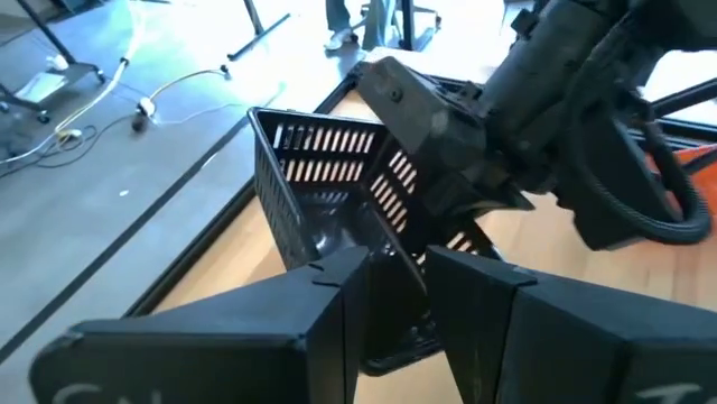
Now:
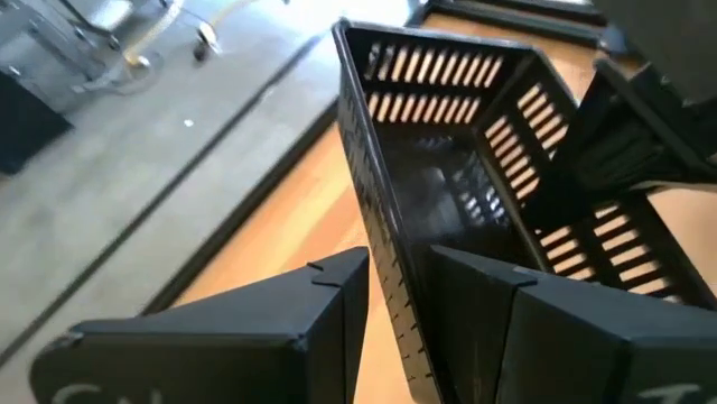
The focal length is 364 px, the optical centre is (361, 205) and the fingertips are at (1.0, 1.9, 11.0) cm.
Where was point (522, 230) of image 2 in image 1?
[404, 255]
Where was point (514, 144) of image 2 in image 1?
[390, 193]
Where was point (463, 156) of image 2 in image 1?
[355, 205]
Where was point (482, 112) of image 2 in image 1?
[366, 172]
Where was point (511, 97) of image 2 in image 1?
[384, 160]
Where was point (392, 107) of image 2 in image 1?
[296, 169]
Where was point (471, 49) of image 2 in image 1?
[350, 126]
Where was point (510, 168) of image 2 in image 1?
[390, 211]
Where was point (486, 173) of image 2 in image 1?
[374, 217]
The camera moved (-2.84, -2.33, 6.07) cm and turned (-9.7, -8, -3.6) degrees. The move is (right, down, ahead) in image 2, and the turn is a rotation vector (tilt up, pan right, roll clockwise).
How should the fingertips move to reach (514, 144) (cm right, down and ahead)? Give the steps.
Match in image 1: (390, 193)
Lens distortion: small
With the camera's turn undone = (390, 193) rotated by (9.7, 8, 3.6) degrees = (446, 133)
Shift in x = 446 - 514 = -68 px
Pixels from centre = 446 - 361 = 85 px
Depth = (focal length * move right - pixels from centre * move ahead) / shift = (364 * (-2.84) - 85 * 6.07) / (-68) = (-1033.76 - 515.95) / (-68) = -1549.71 / (-68) = 22.8 cm
Right of the camera = (x - centre x) * depth / focal length = (514 - 361) * 22.8 / 364 = 9.6 cm
Down from the camera = (y - centre y) * depth / focal length = (144 - 205) * 22.8 / 364 = -3.8 cm
From the fingertips = (right, down, depth) - fingertips = (9.6, -3.8, 22.8) - (1.0, 1.9, 11.0) = (8.6, -5.7, 11.8) cm
Between the fingers? no
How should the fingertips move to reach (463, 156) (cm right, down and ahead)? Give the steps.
Match in image 1: (355, 205)
Lens distortion: small
With the camera's turn undone = (355, 205) rotated by (9.7, 8, 3.6) degrees = (408, 144)
Shift in x = 408 - 463 = -55 px
Pixels from centre = 408 - 361 = 47 px
Depth = (focal length * move right - pixels from centre * move ahead) / shift = (364 * (-2.84) - 47 * 6.07) / (-55) = (-1033.76 - 285.29) / (-55) = -1319.05 / (-55) = 24.0 cm
Right of the camera = (x - centre x) * depth / focal length = (463 - 361) * 24.0 / 364 = 6.7 cm
Down from the camera = (y - centre y) * depth / focal length = (156 - 205) * 24.0 / 364 = -3.2 cm
From the fingertips = (right, down, depth) - fingertips = (6.7, -3.2, 24.0) - (1.0, 1.9, 11.0) = (5.7, -5.1, 13.0) cm
Between the fingers? no
